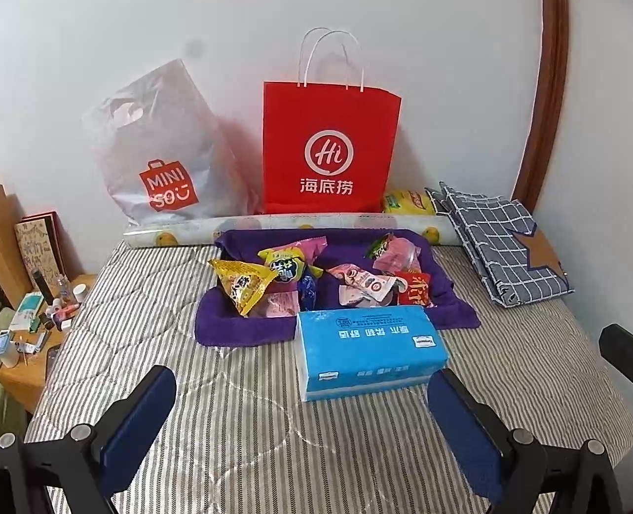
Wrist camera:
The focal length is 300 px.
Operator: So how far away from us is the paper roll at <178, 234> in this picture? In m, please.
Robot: approx. 0.490 m
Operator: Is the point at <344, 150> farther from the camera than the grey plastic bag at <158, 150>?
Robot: yes
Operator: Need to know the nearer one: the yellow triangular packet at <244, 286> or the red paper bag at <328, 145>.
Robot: the yellow triangular packet
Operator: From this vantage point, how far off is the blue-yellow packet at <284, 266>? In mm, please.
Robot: approx. 405 mm
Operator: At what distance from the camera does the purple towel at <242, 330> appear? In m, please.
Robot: approx. 0.339 m
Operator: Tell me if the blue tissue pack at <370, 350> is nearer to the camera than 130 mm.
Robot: no
